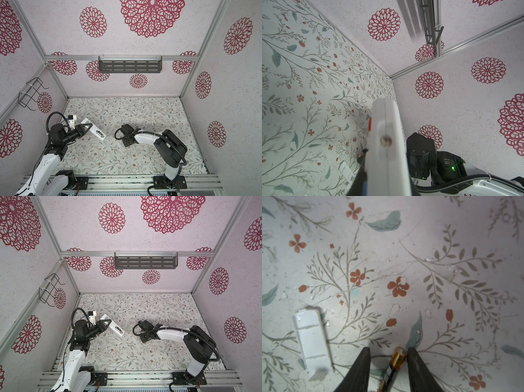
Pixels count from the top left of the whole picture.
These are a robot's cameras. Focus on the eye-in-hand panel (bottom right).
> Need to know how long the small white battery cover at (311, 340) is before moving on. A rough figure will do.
6 centimeters
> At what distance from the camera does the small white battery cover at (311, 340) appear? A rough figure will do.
10 centimeters
